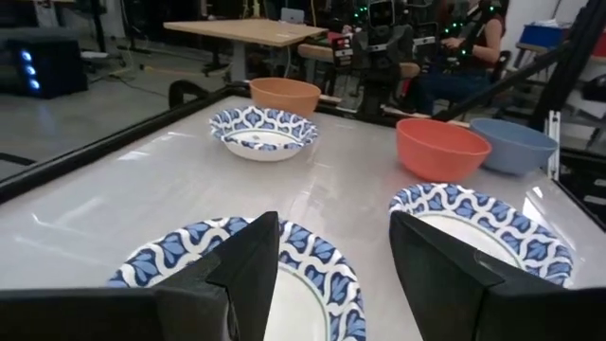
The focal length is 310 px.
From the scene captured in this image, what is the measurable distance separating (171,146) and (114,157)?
0.305 ft

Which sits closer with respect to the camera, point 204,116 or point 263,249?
point 263,249

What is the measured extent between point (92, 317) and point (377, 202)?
0.459 m

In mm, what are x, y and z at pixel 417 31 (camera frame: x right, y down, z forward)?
(233, -298, 639)

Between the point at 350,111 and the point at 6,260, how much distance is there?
0.734 m

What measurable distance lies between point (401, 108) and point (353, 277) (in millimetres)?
722

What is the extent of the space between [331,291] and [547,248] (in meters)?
0.287

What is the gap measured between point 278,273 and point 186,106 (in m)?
0.517

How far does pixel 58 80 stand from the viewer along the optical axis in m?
3.116

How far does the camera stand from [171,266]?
0.902 ft

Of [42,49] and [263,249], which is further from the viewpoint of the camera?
[42,49]

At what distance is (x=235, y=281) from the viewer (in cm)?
6.2

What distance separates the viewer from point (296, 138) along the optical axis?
2.078 feet

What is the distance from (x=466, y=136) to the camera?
58.8 centimetres

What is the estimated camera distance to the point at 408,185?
0.540 metres

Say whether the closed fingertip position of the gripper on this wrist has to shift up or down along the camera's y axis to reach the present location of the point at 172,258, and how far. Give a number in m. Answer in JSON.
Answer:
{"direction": "down", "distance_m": 0.058}

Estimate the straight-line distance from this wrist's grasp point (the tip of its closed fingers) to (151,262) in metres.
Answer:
0.215

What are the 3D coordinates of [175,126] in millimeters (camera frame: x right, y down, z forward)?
(-266, -96, 623)

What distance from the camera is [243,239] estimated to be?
0.082 metres

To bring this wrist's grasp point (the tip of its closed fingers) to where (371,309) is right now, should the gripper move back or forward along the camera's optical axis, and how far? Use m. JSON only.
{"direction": "forward", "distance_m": 0.180}

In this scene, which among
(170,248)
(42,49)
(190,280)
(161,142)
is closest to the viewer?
(190,280)

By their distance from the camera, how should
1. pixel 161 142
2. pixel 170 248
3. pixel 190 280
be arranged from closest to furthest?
pixel 190 280 < pixel 170 248 < pixel 161 142

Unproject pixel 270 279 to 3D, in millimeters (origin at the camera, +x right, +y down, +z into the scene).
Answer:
(-11, 31, 90)

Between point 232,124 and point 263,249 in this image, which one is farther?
point 232,124

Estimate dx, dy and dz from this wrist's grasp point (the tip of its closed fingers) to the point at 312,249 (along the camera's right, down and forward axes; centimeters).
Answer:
(-0.3, 5.6, 19.4)

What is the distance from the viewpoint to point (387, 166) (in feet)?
1.976

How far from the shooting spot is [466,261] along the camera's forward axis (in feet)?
0.223
